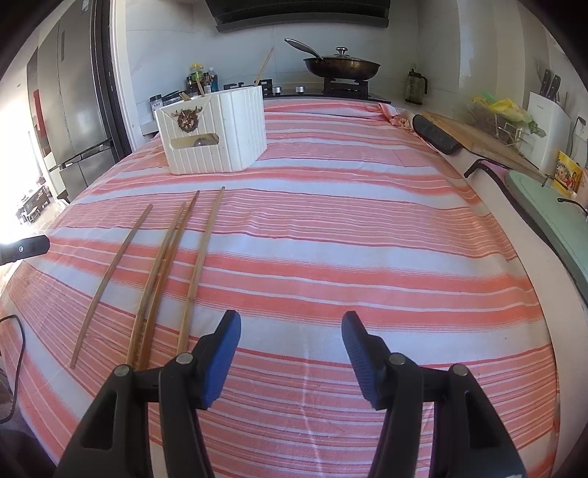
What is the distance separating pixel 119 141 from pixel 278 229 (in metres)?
0.978

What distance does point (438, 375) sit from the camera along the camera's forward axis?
63 millimetres

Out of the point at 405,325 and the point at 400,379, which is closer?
the point at 400,379

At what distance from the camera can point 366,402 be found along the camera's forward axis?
103mm

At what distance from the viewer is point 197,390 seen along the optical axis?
61 mm

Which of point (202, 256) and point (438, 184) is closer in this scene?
point (202, 256)

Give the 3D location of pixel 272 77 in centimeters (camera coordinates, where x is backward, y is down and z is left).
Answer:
(-96.6, -97.5, 10.1)

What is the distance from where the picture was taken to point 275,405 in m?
0.106

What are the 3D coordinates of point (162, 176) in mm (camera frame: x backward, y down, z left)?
(-342, -140, 228)

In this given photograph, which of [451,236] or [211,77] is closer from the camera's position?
[451,236]

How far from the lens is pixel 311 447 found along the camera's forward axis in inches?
3.39

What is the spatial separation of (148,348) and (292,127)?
52.1 centimetres

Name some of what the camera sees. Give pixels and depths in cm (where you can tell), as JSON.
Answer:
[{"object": "green board", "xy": [551, 206]}, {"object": "wooden board", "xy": [478, 136]}, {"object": "loose chopsticks", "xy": [162, 272], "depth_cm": 17.8}, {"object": "steel fridge", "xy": [74, 110]}, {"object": "knife block", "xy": [548, 121]}, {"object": "lidded pan", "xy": [342, 66], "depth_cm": 60.4}]

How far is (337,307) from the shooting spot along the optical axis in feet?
0.498

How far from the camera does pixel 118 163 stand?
0.498 metres

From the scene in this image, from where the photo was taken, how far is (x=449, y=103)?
55.5 centimetres

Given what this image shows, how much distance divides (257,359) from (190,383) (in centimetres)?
6.9

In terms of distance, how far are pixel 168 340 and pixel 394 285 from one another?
0.173 metres
